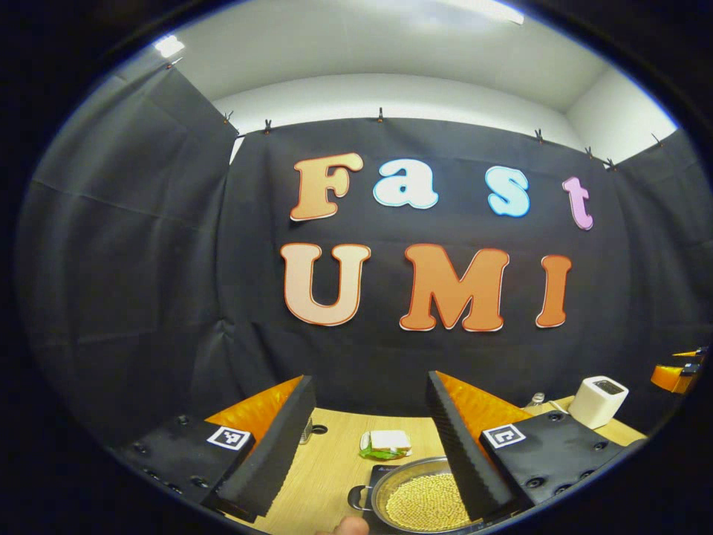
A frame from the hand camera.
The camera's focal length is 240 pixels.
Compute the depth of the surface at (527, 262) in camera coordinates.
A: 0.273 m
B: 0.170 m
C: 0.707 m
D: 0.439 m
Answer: C: 0.707 m
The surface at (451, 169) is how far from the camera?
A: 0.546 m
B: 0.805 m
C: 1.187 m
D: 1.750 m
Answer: B: 0.805 m
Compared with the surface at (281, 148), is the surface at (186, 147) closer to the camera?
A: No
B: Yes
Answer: B: Yes
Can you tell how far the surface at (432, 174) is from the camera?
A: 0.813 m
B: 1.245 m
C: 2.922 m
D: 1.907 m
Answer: A: 0.813 m
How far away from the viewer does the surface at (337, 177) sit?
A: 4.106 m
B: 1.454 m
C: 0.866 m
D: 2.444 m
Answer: C: 0.866 m
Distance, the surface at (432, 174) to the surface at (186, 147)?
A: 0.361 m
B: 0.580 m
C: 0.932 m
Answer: C: 0.932 m
